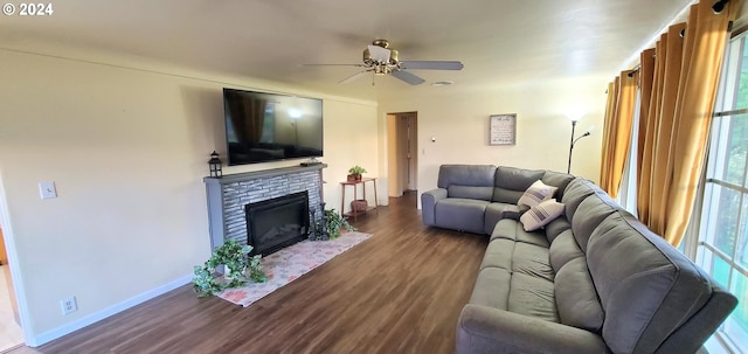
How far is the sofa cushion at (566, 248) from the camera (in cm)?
232.8
